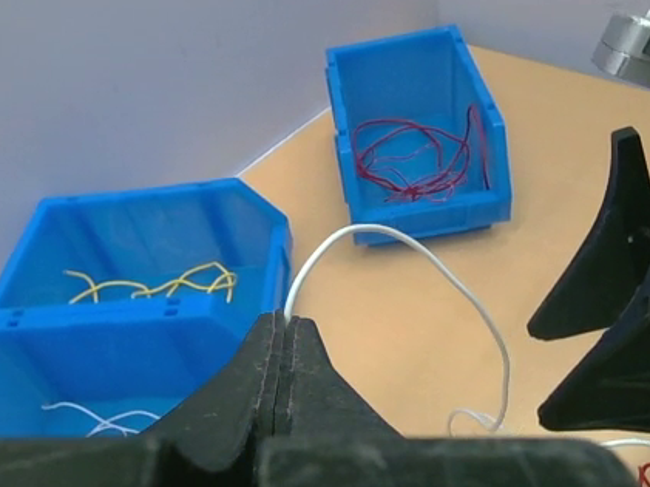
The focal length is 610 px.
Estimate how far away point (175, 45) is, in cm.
62.0
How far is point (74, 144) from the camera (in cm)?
58.9
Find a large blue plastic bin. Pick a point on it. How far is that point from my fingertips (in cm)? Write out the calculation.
Where the fingertips would meet: at (287, 326), depth ≈ 14.9 cm
Large blue plastic bin: at (422, 78), depth ≈ 71.1 cm
Ahead = object depth - fingertip depth = 71.1 - 14.9 = 56.2 cm
Right of the fingertips ≈ 13.6 cm
Down from the fingertips ≈ -23.1 cm
Total distance = √(ahead² + right² + down²) = √(56.2² + 13.6² + (-23.1)²) = 62.3 cm
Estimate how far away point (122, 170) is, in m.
0.639
